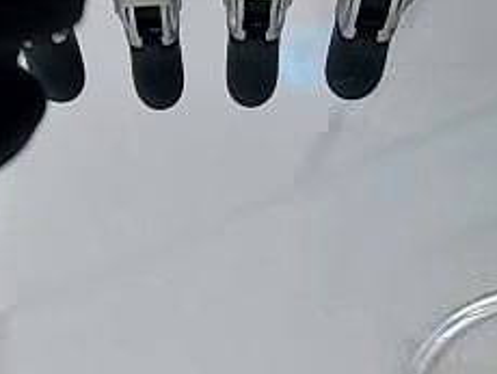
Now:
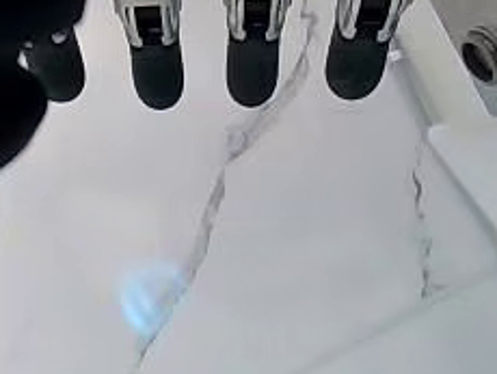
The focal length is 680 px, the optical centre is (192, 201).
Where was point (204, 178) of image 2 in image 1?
out of view
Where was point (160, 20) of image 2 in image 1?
on the gripper
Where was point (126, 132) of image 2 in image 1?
out of view
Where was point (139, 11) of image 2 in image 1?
on the gripper
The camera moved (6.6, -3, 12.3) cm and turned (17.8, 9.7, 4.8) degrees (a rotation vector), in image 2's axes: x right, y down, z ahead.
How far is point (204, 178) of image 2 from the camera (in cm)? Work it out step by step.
In image 1: out of view, so can't triangulate
Depth by eye: about 49.9 cm
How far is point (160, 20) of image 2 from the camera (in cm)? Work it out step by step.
In image 1: it moves with the camera, so can't triangulate
Depth by eye: about 17.2 cm
